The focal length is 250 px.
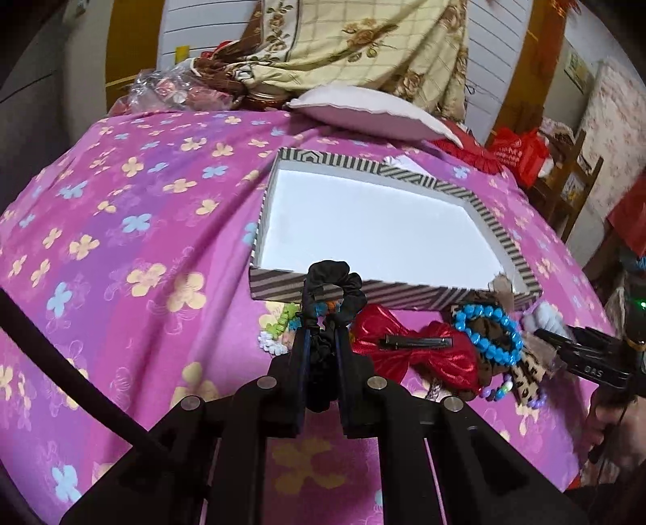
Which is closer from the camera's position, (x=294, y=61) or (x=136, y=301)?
(x=136, y=301)

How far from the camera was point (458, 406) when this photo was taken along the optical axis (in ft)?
0.199

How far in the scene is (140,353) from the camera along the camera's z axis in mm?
125

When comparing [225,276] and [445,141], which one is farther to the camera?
[445,141]

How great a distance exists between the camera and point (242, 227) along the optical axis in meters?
0.232

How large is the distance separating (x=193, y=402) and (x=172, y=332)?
0.351 ft

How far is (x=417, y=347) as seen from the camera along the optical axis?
0.495ft

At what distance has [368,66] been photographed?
65.2cm

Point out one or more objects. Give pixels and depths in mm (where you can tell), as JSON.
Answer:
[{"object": "black scrunchie", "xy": [332, 282]}, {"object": "striped box", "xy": [504, 238], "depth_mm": 292}]

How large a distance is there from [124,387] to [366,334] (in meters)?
0.168

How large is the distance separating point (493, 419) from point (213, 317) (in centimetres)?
24.0

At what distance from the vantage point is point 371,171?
1.113 ft

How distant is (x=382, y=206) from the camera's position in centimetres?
31.5

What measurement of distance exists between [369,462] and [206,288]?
0.172m

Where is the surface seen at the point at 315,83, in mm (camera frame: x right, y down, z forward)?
(-25, -645, 677)

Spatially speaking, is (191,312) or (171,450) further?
(191,312)

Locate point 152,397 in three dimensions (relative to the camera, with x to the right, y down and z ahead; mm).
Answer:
(-109, 81, 116)

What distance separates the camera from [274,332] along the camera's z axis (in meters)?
0.166
